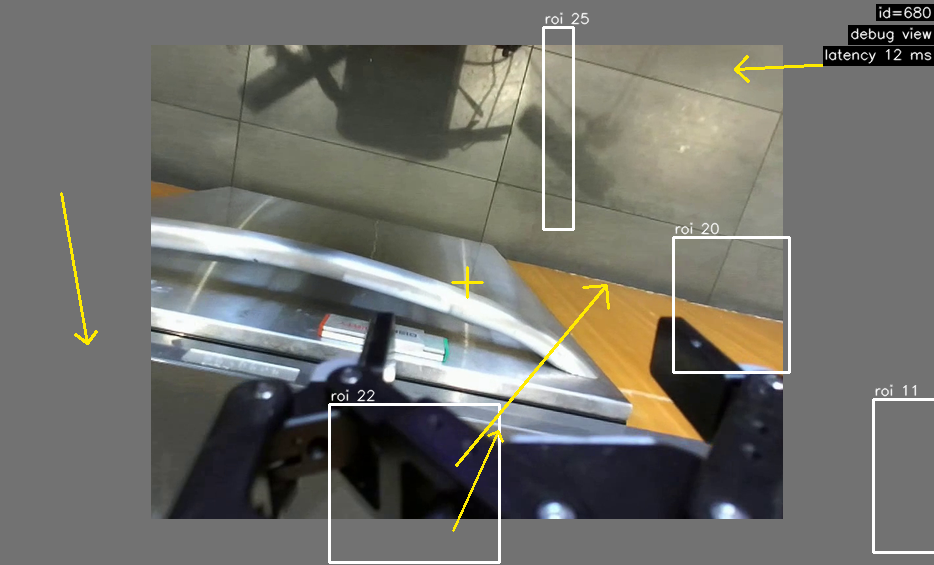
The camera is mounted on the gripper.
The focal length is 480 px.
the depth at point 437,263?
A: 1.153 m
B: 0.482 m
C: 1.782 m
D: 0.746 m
D
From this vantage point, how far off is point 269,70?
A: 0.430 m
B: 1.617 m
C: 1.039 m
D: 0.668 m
C
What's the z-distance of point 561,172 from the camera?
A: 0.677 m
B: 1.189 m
B
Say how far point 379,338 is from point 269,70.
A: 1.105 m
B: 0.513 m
A
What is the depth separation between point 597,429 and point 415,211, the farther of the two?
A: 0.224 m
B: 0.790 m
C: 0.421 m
B
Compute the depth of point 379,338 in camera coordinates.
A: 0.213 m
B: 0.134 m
B
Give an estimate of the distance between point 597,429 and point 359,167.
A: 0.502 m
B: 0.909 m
B
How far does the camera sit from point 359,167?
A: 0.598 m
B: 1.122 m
B
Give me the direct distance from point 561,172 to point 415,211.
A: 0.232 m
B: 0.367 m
B
